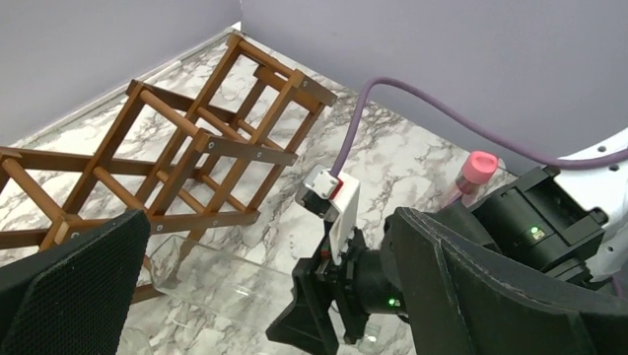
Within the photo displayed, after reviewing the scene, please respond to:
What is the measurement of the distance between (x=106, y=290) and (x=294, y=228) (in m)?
0.54

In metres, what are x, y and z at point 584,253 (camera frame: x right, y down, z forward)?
(0.197, 0.056, 0.322)

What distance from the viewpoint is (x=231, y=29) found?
99.5 cm

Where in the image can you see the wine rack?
(165, 159)

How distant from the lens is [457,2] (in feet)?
2.37

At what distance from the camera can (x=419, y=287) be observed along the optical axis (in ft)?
0.41

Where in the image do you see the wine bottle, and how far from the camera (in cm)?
[214,281], 57.7 cm

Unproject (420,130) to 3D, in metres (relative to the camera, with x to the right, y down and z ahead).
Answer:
(0.207, -0.092, 0.848)

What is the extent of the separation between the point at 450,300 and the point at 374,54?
82.5 centimetres

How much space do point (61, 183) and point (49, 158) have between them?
9.67 inches

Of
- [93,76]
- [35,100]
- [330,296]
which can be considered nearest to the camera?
[330,296]

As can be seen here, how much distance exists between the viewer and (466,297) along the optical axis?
9.5 centimetres

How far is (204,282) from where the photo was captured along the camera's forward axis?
0.57 meters

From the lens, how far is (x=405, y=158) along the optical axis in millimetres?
791

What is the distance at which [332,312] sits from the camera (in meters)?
0.41

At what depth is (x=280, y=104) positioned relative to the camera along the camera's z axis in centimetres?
52.2

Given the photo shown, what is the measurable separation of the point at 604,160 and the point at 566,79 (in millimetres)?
447

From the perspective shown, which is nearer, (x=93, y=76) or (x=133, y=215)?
(x=133, y=215)

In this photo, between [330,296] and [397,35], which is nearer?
[330,296]
